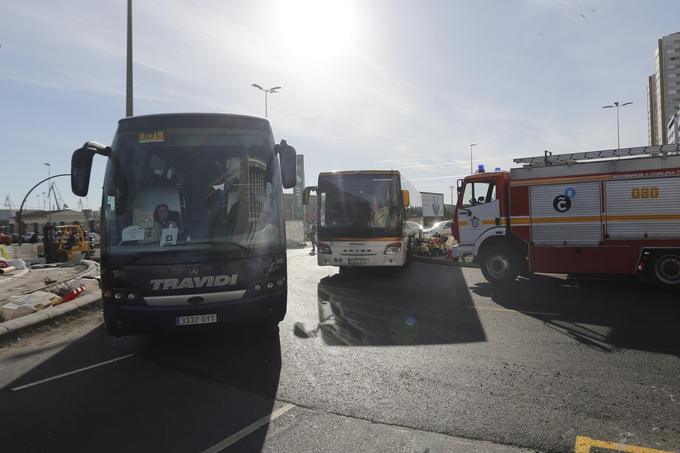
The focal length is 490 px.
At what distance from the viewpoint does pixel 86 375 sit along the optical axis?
5.66 meters

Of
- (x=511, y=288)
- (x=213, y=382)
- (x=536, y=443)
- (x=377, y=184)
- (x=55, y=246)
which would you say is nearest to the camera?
(x=536, y=443)

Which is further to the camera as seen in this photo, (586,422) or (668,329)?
(668,329)

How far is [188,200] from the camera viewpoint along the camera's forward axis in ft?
20.1

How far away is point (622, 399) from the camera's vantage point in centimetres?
417

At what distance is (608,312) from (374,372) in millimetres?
4838

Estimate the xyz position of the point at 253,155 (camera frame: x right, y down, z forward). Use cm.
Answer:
(-112, -92, 649)

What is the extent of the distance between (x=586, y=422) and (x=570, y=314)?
14.6 ft

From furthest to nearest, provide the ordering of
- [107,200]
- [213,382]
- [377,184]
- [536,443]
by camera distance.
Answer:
[377,184], [107,200], [213,382], [536,443]

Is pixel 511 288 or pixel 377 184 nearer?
pixel 511 288

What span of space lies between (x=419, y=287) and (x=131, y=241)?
283 inches

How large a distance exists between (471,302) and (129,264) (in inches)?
242

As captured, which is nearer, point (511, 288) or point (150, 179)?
point (150, 179)

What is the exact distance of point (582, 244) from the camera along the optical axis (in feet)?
34.4

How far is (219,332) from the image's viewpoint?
745cm

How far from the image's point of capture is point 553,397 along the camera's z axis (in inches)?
169

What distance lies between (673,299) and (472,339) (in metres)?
4.96

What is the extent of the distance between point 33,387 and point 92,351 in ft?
4.53

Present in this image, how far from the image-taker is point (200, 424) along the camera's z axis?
4.12 m

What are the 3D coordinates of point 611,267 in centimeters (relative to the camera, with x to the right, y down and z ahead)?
(587, 89, 1011)

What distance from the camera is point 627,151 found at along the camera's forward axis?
35.9 ft

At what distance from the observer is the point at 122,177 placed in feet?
20.3

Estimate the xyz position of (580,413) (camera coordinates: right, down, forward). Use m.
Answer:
(2.02, 1.56, 3.93)
